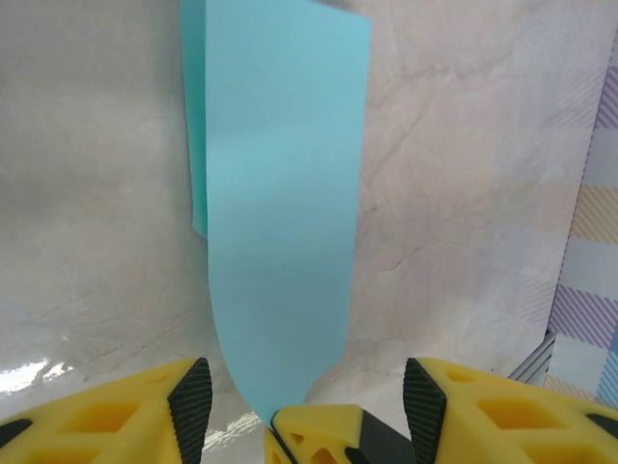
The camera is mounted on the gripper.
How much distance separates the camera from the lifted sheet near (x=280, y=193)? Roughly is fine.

About 18 centimeters.

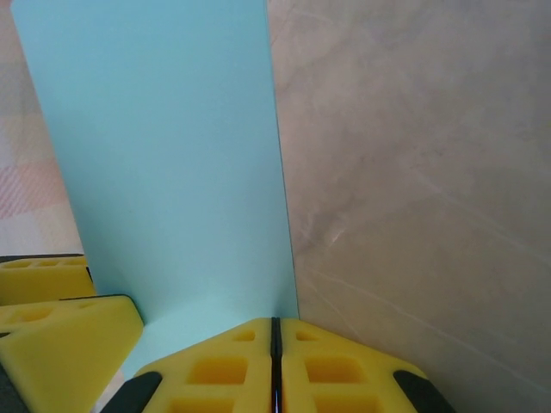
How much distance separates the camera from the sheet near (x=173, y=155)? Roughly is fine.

About 9 centimeters.

